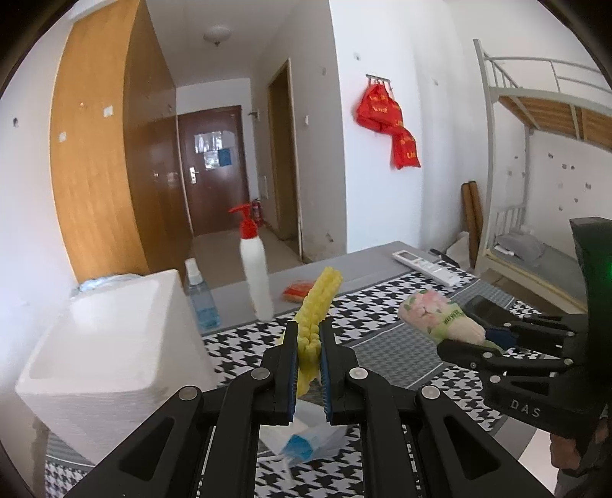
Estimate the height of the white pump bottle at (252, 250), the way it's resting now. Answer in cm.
16.2 cm
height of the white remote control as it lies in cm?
2.0 cm
